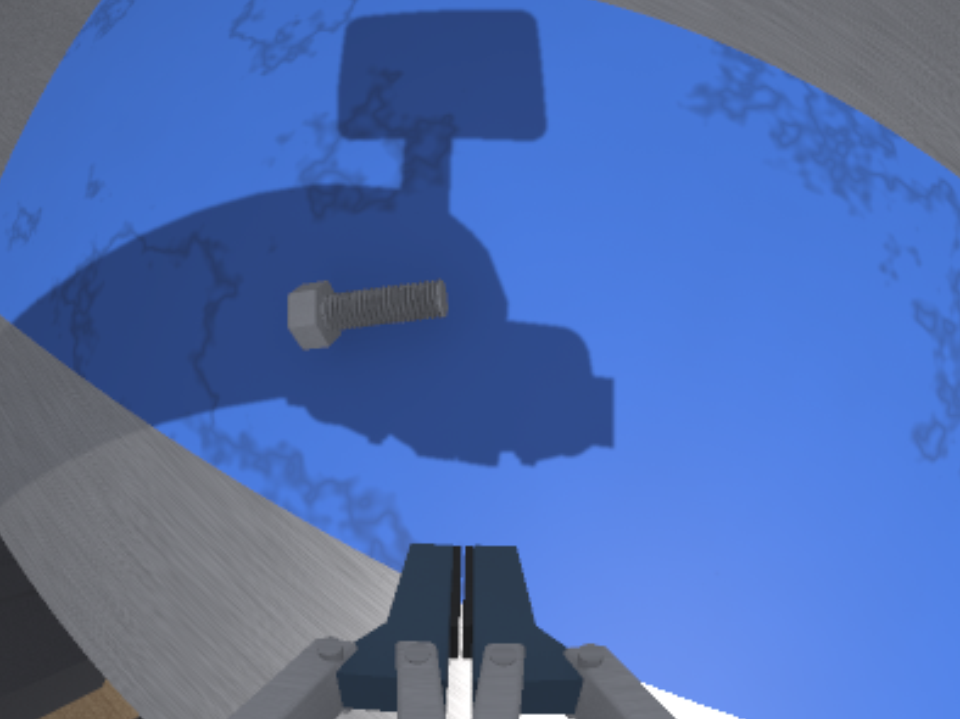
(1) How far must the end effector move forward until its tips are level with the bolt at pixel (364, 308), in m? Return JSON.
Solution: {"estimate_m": 0.056}
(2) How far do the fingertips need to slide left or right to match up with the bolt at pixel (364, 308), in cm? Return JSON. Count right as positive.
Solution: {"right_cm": -3.0}
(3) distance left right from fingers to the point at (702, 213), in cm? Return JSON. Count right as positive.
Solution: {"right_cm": 7.5}
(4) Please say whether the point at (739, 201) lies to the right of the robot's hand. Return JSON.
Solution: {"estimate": true}
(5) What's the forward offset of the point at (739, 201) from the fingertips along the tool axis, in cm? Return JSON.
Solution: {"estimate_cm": 6.7}
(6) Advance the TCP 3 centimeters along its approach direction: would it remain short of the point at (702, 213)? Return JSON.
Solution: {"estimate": true}
